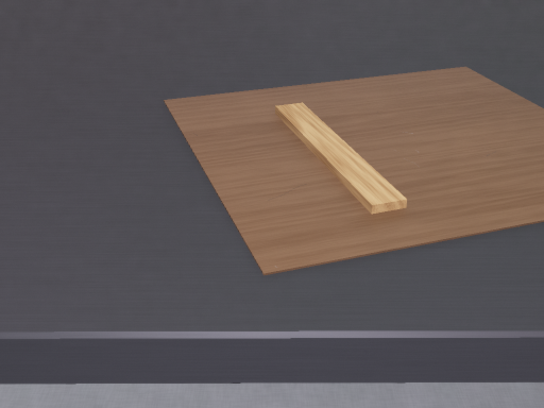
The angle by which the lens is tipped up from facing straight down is 61°.
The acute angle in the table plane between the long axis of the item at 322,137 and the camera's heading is 20°.
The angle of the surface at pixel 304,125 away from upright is 89°.
